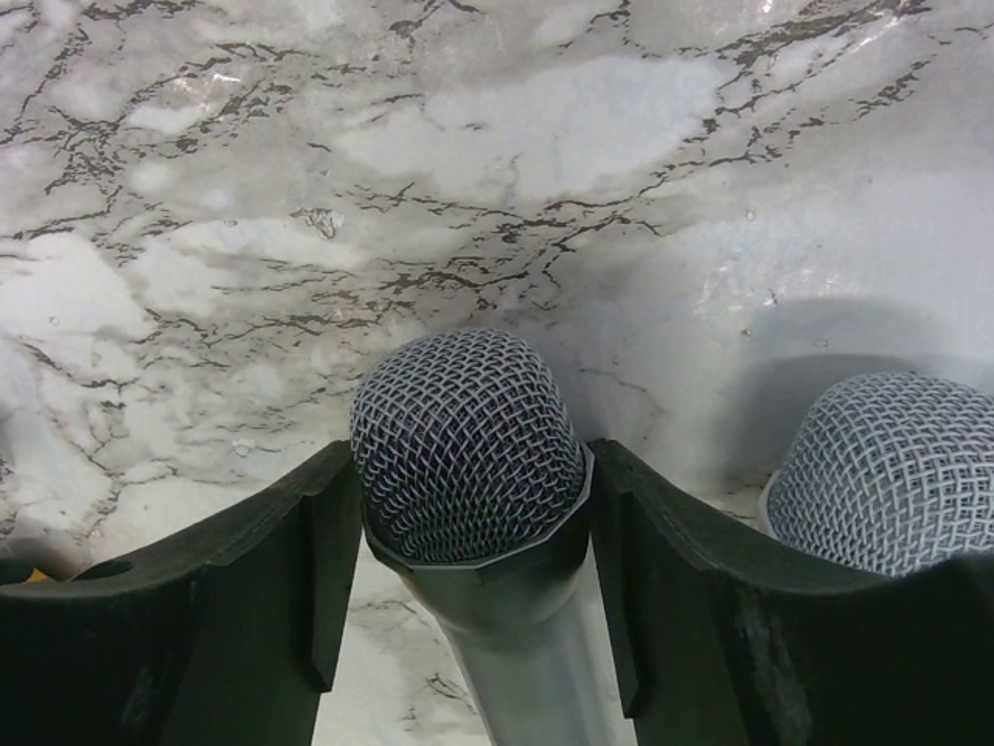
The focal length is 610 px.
Distance of the microphone at (474, 465) from the lens, in centimetres? -> about 11.7 centimeters
